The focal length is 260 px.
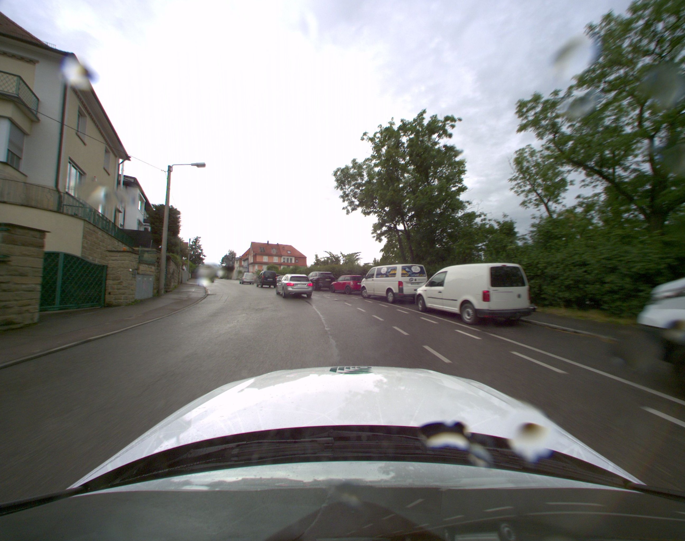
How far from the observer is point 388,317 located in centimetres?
897

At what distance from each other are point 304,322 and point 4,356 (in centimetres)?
619

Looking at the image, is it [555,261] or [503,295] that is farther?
[555,261]

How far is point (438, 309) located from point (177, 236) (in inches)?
1014

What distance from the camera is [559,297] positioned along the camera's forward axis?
9039mm

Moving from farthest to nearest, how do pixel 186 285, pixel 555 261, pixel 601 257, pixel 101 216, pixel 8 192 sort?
pixel 186 285 > pixel 101 216 > pixel 8 192 > pixel 555 261 > pixel 601 257

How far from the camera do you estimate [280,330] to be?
7.12 meters

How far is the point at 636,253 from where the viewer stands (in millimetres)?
7245

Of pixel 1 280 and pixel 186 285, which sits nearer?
pixel 1 280

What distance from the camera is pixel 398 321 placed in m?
8.30

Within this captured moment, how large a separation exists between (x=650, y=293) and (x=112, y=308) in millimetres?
15743

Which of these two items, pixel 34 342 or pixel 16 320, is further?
pixel 16 320

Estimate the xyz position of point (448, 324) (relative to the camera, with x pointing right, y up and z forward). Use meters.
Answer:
(3.04, -1.65, 7.69)

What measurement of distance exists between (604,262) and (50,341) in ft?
49.1

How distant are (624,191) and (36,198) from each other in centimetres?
3116

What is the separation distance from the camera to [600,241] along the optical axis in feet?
29.8

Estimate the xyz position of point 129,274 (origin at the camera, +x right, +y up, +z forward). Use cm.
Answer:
(-990, -23, 1162)

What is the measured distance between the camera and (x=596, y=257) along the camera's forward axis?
8.16 m

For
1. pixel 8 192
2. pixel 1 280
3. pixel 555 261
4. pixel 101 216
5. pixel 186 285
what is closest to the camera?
pixel 1 280

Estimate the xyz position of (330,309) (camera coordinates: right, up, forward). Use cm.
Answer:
(-70, -171, 1090)

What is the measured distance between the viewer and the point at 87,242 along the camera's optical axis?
44.2ft

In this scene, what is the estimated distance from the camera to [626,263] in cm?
730

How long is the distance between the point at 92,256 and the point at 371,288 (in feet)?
51.4
